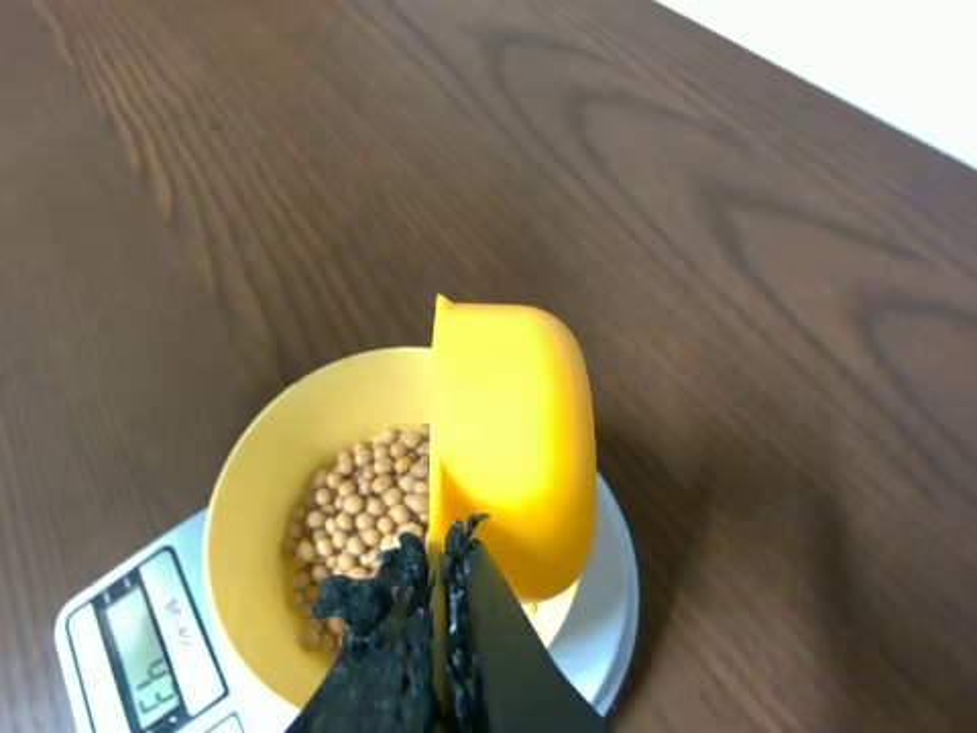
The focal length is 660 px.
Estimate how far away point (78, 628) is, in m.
0.271
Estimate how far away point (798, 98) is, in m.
0.374
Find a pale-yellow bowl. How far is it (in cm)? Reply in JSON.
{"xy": [357, 398], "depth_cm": 24.3}
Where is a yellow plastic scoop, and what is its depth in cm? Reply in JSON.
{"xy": [511, 387], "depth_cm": 12.6}
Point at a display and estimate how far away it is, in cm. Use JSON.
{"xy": [153, 695], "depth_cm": 25.1}
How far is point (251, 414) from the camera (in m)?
0.329
